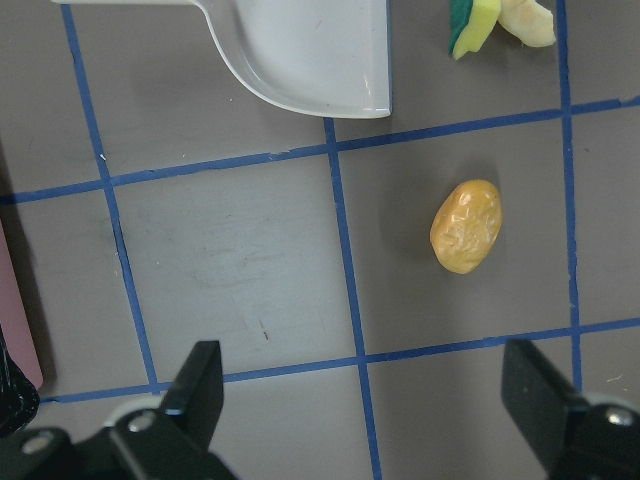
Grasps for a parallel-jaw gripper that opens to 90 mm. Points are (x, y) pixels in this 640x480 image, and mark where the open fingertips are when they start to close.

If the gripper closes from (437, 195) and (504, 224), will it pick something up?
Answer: Yes

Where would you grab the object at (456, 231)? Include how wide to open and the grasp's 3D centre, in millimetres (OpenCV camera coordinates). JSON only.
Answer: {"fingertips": [[429, 208], [498, 241]], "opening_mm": 80, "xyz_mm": [138, -13, 473]}

